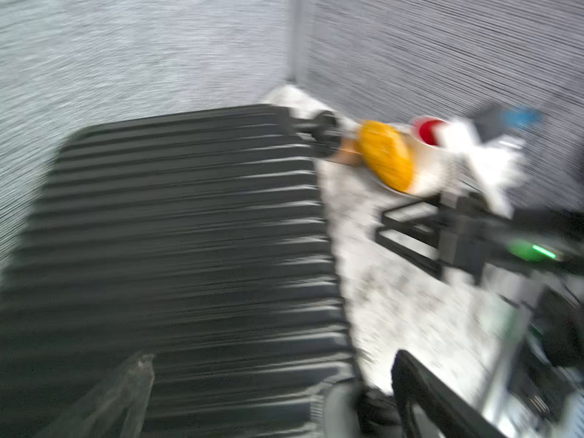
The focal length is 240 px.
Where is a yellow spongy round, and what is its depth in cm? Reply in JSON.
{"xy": [388, 157], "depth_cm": 46.7}
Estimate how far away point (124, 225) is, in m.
0.242
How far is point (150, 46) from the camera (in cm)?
42.9
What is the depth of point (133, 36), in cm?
40.2
